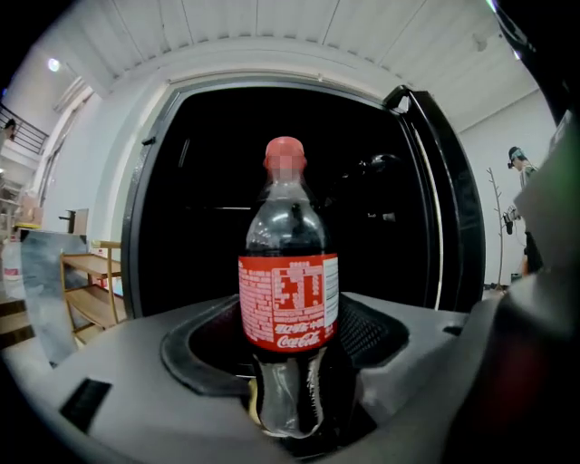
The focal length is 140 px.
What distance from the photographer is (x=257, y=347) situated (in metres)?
0.06

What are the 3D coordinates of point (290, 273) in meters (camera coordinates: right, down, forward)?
(0.000, 0.020, 0.063)

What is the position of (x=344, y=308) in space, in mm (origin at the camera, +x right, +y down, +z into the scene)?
(35, 50, 78)

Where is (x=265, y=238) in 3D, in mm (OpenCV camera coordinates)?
(-13, 4, 71)

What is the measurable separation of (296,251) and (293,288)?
18mm

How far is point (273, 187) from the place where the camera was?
85 millimetres

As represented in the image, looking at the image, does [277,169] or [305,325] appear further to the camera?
[277,169]

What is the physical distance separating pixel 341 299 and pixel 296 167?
0.309ft

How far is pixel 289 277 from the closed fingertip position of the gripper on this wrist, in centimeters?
5.7

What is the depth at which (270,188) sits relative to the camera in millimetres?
85

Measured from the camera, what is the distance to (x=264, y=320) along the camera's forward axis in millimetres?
63

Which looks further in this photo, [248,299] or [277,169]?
[277,169]

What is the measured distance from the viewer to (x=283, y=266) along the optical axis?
64 mm

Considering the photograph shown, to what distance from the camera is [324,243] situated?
0.07 m

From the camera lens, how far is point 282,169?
8.9cm

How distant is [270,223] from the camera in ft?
0.24

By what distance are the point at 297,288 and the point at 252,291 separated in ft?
0.08

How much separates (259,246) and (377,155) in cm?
23.3

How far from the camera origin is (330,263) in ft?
0.23

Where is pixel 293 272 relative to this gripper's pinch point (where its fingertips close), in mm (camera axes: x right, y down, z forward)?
(-7, -34, -47)

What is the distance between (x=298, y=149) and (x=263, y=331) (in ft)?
0.39

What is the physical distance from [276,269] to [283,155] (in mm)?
77

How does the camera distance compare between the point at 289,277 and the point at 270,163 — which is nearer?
the point at 289,277

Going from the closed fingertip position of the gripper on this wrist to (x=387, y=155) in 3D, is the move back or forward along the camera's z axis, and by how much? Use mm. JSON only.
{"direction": "forward", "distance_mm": 65}
